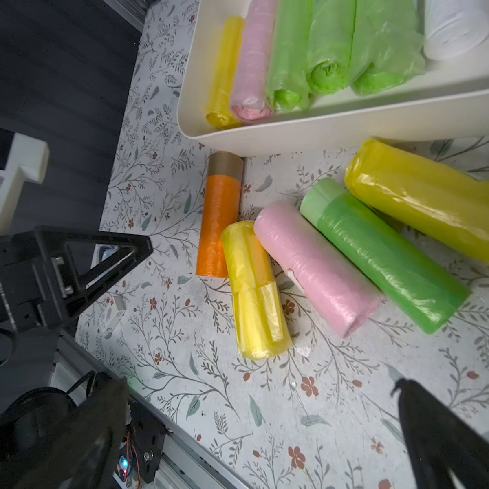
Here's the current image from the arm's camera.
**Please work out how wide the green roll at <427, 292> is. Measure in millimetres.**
Best guess: 40 millimetres.

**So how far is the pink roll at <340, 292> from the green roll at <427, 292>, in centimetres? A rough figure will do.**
The distance is about 6 centimetres.

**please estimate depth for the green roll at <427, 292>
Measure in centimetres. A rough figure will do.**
That's 19 centimetres.

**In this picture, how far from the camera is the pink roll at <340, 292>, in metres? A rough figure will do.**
0.22 metres from the camera.

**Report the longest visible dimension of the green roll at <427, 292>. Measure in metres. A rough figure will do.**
I make the green roll at <427, 292> about 0.14 metres.

